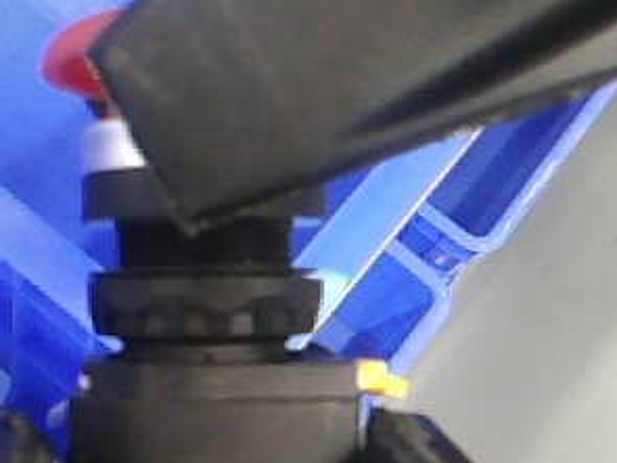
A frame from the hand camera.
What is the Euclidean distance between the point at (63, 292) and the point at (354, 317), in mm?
840 millimeters.

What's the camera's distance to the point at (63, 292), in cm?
24.6 centimeters.

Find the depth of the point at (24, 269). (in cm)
24.6 centimeters.

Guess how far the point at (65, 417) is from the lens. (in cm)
11.9 centimeters.

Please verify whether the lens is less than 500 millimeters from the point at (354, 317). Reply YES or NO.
NO.

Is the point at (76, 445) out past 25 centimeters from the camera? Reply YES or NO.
NO.

